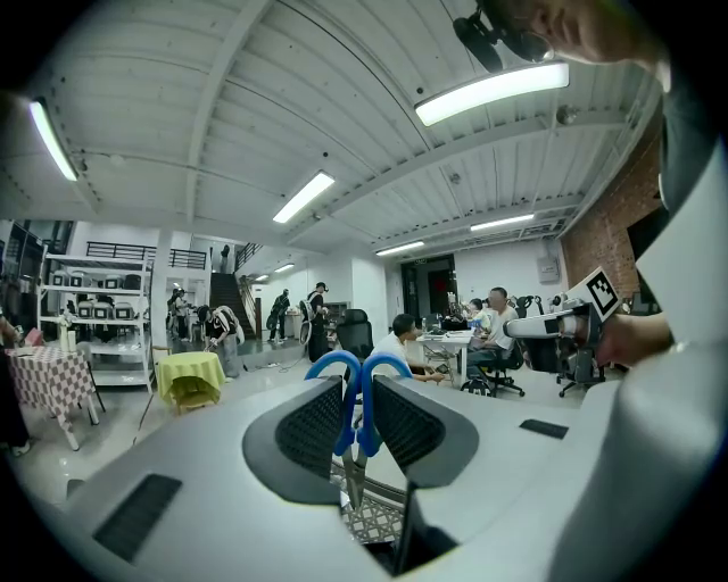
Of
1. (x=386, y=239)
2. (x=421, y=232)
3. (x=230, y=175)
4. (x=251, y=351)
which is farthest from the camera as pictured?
(x=386, y=239)

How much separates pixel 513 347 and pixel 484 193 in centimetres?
239.7

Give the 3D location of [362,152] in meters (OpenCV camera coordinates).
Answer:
(0.025, -1.570, 1.625)

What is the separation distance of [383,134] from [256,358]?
13.113 ft

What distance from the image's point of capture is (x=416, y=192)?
93.71 inches

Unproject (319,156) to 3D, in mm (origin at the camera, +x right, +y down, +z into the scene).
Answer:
(-465, -1538, 1620)

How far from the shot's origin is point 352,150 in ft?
5.19

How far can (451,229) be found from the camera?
3.22 m

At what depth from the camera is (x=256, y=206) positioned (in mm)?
2397

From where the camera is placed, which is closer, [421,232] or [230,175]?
[230,175]

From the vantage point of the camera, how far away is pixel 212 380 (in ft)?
3.79

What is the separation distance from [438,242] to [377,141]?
3044 mm

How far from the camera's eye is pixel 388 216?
10.245 feet

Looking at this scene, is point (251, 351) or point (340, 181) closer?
point (340, 181)

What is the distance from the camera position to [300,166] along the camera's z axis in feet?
5.71

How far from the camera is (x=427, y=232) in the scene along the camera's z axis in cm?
354.4

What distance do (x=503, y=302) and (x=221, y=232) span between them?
4.56 meters

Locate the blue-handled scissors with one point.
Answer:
(356,392)
